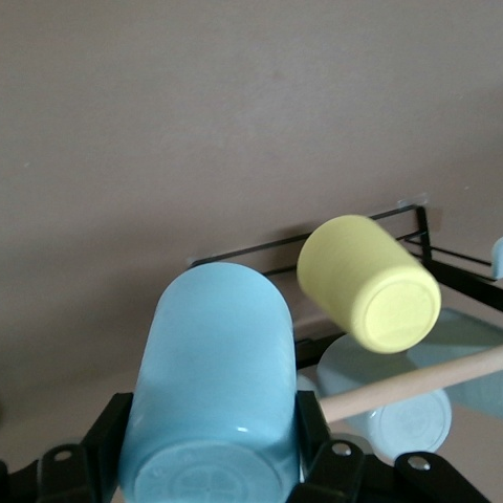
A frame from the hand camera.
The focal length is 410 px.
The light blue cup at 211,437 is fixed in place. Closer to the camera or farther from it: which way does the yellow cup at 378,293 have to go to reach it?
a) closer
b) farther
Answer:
a
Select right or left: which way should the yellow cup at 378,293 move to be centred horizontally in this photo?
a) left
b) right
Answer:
a
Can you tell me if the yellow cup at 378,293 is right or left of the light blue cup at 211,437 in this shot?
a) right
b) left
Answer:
a
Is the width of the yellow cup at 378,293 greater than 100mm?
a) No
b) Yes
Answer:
a
